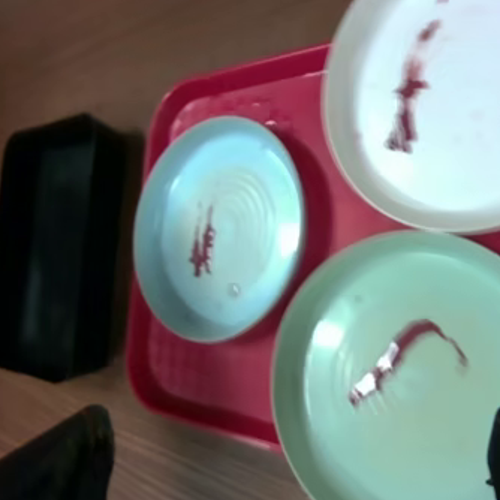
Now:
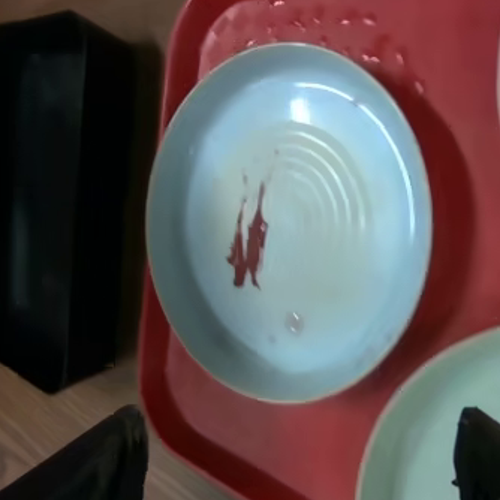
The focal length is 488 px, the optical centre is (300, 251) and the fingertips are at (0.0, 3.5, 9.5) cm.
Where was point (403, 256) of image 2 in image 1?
[292, 230]
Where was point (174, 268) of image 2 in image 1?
[154, 273]
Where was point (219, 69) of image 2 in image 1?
[179, 138]
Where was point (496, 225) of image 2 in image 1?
[342, 204]
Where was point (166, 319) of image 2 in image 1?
[150, 308]
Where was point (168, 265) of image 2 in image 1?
[150, 272]
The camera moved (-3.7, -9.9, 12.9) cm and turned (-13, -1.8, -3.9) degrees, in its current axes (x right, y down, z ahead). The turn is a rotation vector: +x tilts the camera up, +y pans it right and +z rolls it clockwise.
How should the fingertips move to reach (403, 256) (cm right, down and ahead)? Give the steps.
In image 1: (292, 230)
Lens distortion: small
Corrected for the turn = (292, 230) rotated by (13, 1.8, 3.9) degrees = (313, 116)
Parallax in y = 116 − 256 = -140 px
Pixels from centre = 116 − 251 = -135 px
Depth = (focal length × move down − pixels from centre × move ahead) / parallax = (488 × (-9.9) − (-135) × 12.9) / (-140) = (-4831.2 − (-1741.5)) / (-140) = -3089.7 / (-140) = 22.1 cm
Right of the camera = (x − centre x) × depth / focal length = (403 − 300) × 22.1 / 488 = 4.7 cm
Down from the camera = (y − centre y) × depth / focal length = (256 − 251) × 22.1 / 488 = 0.2 cm
Offset = (right, down, depth) − fingertips = (4.7, 0.2, 22.1) − (0.0, 3.5, 9.5) = (4.7, -3.3, 12.6) cm
Is that point where the fingertips would close? no
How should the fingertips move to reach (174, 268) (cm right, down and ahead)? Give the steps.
In image 1: (154, 273)
Lens distortion: small
Corrected for the turn = (154, 273) rotated by (13, 1.8, 3.9) degrees = (171, 152)
Parallax in y = 152 − 268 = -116 px
Pixels from centre = 152 − 251 = -99 px
Depth = (focal length × move down − pixels from centre × move ahead) / parallax = (488 × (-9.9) − (-99) × 12.9) / (-116) = (-4831.2 − (-1277.1)) / (-116) = -3554.1 / (-116) = 30.6 cm
Right of the camera = (x − centre x) × depth / focal length = (174 − 300) × 30.6 / 488 = -7.9 cm
Down from the camera = (y − centre y) × depth / focal length = (268 − 251) × 30.6 / 488 = 1.1 cm
Offset = (right, down, depth) − fingertips = (-7.9, 1.1, 30.6) − (0.0, 3.5, 9.5) = (-7.9, -2.4, 21.1) cm
Is that point where the fingertips would close? no
